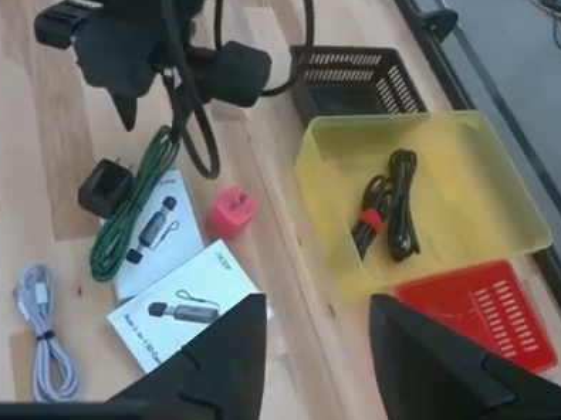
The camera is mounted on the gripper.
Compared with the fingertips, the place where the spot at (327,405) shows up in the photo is lower.
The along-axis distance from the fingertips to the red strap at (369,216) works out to 36.2 cm.
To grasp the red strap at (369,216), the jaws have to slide right.
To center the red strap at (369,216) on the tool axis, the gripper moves 8.7 cm to the right and 9.9 cm down.
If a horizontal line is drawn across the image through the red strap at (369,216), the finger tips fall below it.
